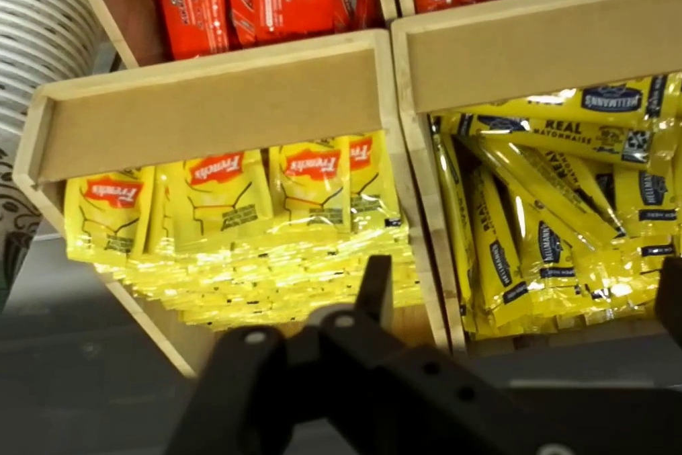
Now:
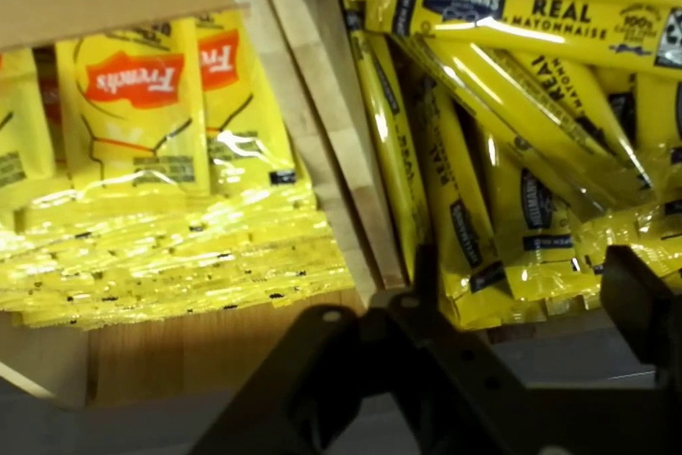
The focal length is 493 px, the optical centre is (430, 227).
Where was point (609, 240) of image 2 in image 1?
[602, 273]
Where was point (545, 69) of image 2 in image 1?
[554, 158]
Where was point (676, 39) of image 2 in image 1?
[634, 145]
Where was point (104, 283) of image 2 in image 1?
[256, 290]
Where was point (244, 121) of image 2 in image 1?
[372, 188]
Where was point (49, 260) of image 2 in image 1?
[229, 272]
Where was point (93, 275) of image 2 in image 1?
[252, 283]
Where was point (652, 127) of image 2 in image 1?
[625, 196]
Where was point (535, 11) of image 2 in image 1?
[547, 126]
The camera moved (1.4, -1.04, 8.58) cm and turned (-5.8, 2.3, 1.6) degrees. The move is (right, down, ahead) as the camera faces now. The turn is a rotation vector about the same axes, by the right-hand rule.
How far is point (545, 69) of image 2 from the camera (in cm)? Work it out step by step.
In image 1: (554, 158)
Lens distortion: small
Without the rotation = (554, 158) rotated by (5.8, -2.3, -1.6) degrees = (533, 104)
Shift in y = 104 − 69 = 35 px
Pixels from centre = 104 − 227 = -123 px
Depth = (focal length × move down − pixels from centre × move ahead) ÷ shift = (493 × (-1.04) − (-123) × 8.58) ÷ 35 = (-512.72 − (-1055.34)) ÷ 35 = 542.62 ÷ 35 = 15.5 cm
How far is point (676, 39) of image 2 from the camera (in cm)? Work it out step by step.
In image 1: (634, 145)
Lens distortion: small
Without the rotation = (634, 145) rotated by (5.8, -2.3, -1.6) degrees = (612, 89)
Shift in x = 612 − 676 = -64 px
Pixels from centre = 612 − 430 = 182 px
Depth = (focal length × move right − pixels from centre × move ahead) ÷ shift = (493 × 1.4 − 182 × 8.58) ÷ (-64) = (690.2 − 1561.56) ÷ (-64) = -871.36 ÷ (-64) = 13.6 cm
